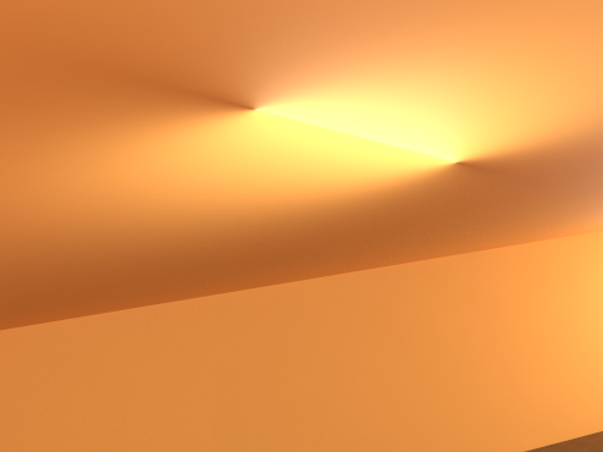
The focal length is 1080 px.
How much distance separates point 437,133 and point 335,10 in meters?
1.67

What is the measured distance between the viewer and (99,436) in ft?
25.2

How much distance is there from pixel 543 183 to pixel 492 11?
131 inches

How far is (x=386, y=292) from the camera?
28.6ft

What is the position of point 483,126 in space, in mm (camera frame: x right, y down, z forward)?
(729, -397, 4308)

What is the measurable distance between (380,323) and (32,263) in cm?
391

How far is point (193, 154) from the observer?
3.81 meters

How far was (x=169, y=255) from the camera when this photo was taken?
19.4ft

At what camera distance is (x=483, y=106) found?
3.98 meters

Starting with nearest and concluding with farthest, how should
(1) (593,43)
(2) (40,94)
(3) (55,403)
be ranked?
(2) (40,94) < (1) (593,43) < (3) (55,403)

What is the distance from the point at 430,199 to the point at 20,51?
3.59 metres

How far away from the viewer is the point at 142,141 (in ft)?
11.5

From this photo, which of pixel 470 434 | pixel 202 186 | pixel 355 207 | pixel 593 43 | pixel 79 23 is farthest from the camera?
pixel 470 434

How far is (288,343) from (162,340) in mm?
976

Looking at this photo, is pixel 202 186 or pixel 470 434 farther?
pixel 470 434

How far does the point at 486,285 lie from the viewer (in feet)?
29.7

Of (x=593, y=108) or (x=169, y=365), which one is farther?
(x=169, y=365)

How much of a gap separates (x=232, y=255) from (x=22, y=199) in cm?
253

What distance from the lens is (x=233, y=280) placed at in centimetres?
757

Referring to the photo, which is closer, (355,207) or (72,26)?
(72,26)

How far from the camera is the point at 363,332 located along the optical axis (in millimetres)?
8561

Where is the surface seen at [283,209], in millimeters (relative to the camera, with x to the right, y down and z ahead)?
(-83, -78, 5229)

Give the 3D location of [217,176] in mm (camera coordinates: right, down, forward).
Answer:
(-321, -190, 4226)
